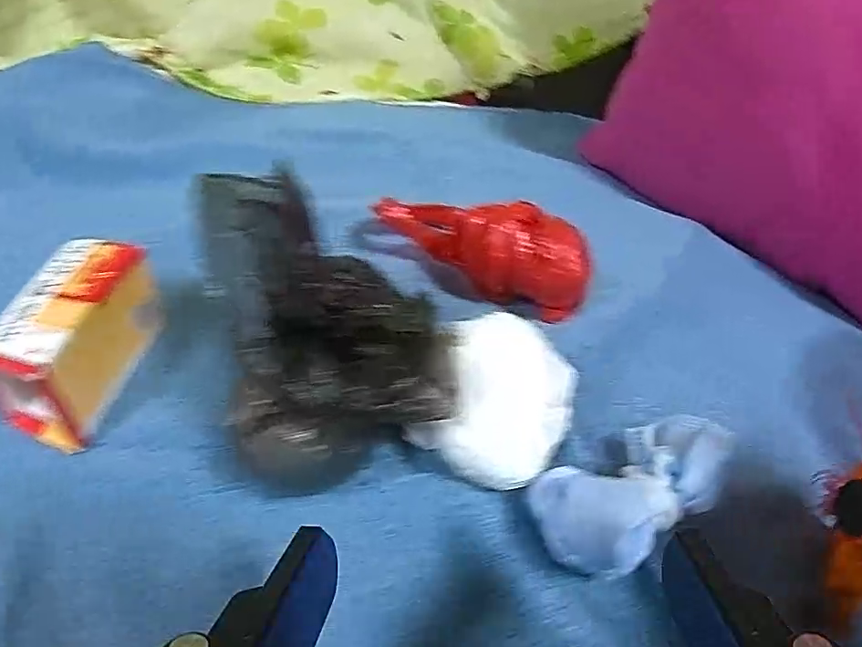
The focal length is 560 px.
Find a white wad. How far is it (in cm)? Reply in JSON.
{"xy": [506, 393], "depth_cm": 18.1}
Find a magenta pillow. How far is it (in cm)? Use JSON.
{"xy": [843, 102], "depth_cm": 30.1}
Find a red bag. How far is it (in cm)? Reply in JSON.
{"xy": [506, 252], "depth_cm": 25.9}
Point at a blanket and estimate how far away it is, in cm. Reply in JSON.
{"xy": [39, 541], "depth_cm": 14.6}
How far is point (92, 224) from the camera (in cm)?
28.6
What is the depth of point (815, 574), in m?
0.200
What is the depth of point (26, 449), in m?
0.170
